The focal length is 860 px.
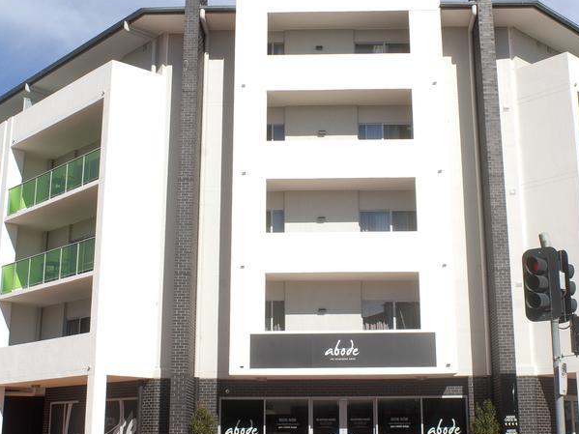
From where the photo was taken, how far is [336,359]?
24.9 meters

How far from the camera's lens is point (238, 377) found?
25.8 meters

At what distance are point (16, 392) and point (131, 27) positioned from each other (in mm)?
13544

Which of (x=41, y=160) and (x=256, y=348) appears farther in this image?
(x=41, y=160)

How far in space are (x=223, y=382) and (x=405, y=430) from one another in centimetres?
568

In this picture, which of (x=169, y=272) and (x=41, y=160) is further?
(x=41, y=160)

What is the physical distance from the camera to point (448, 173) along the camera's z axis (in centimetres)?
2713

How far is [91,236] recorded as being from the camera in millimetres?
30289

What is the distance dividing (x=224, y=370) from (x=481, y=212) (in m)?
9.42

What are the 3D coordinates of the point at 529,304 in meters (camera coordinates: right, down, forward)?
(3.38, 1.24, 12.07)

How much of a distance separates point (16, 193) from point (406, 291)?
14244mm

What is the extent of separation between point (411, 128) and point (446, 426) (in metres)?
9.63

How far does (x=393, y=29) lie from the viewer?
29.1 metres

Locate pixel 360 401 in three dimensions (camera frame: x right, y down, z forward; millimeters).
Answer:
(2136, 5571, 26079)

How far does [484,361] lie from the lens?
26.1m

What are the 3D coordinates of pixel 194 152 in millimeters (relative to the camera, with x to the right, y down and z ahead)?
(-2997, -2057, 27330)

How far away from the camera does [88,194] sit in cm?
2760

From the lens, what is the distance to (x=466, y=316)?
2650 cm

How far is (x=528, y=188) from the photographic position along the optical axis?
26.9 meters

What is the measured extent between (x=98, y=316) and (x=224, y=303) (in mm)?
3950
